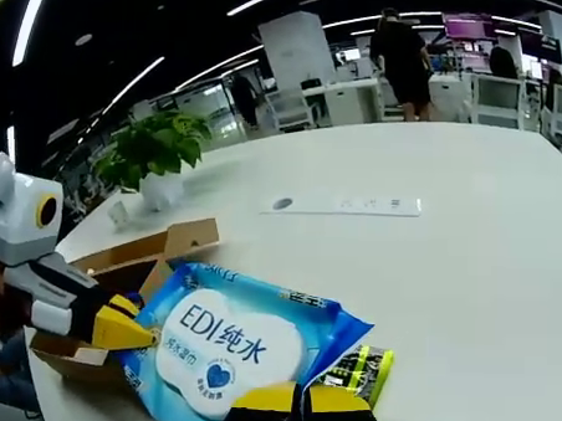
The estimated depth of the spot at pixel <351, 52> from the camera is 4.95 m.
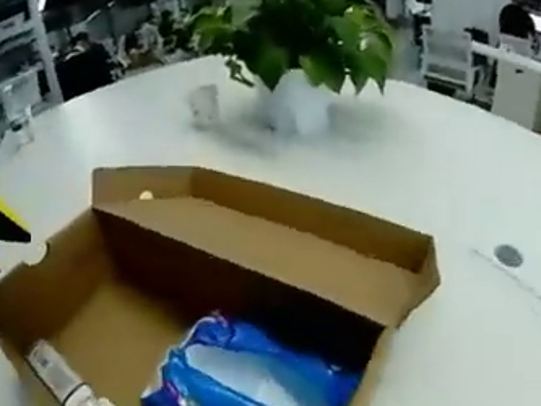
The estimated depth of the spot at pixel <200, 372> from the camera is 0.19 m.
